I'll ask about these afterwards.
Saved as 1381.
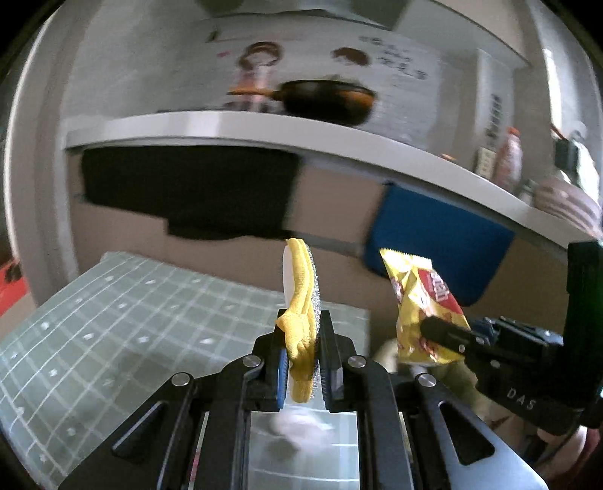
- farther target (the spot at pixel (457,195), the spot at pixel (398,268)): spot at pixel (457,195)
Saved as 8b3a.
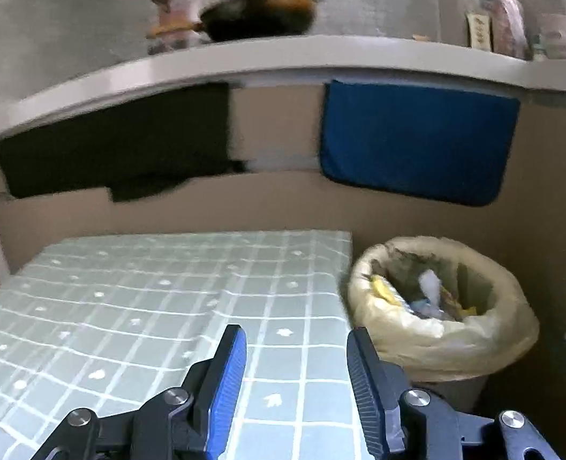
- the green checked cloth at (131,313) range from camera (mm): 391
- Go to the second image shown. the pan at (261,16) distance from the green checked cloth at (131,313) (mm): 675
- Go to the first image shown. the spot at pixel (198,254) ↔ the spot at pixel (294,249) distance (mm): 431
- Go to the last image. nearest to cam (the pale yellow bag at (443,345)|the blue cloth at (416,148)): pale yellow bag
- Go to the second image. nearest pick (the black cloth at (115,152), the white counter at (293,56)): white counter
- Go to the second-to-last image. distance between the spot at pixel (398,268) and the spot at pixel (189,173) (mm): 420
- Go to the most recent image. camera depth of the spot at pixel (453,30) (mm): 793
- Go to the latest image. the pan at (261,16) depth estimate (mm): 651
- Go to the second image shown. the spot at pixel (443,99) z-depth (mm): 503
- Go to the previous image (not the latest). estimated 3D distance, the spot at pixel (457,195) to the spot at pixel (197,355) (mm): 551
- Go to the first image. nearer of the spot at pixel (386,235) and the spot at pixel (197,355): spot at pixel (197,355)
